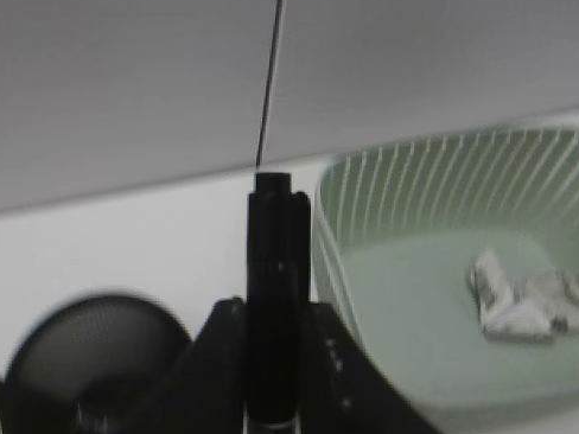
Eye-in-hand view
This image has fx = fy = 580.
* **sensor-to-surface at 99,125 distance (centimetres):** 36.8
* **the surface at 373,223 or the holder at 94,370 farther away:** surface at 373,223
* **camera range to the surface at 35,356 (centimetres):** 25.8
